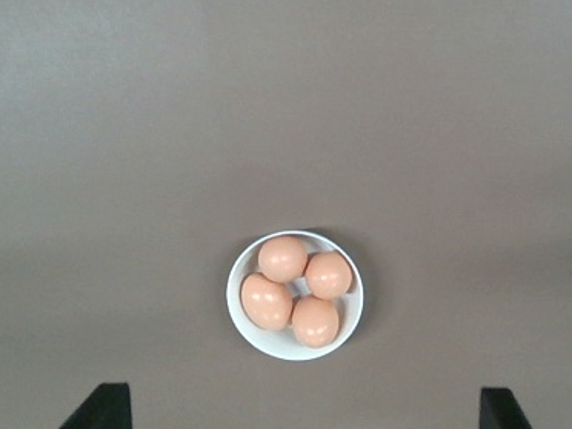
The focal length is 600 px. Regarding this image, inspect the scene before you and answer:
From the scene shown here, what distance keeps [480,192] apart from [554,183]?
0.067 m

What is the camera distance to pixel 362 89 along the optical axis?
51.9 centimetres

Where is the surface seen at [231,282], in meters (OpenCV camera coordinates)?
(-0.046, 0.058, 0.531)

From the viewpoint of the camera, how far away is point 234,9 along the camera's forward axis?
0.516 metres

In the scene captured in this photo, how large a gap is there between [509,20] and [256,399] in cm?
42.8

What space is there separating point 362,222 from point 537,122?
18.1 cm

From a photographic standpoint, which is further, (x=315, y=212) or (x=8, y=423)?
(x=8, y=423)

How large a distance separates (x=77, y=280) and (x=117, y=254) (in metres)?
0.049

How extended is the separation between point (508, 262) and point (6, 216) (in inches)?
18.56

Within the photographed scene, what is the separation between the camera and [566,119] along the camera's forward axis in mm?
502

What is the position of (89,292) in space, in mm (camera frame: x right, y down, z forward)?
(-186, 74, 596)

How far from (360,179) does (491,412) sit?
1.354 ft

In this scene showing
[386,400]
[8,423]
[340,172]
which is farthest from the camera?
[8,423]

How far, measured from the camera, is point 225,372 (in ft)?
1.964

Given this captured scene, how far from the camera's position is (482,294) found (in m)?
0.548

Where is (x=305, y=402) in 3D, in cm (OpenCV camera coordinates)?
(2.0, 18.4, 59.6)

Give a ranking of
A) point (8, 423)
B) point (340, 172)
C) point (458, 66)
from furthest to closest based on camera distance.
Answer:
point (8, 423)
point (340, 172)
point (458, 66)

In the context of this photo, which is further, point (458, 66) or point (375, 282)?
point (375, 282)

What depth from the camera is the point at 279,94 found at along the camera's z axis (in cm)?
52.9

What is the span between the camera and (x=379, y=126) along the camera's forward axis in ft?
1.720

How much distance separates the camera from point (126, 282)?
0.588m

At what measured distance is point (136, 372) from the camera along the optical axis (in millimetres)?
610
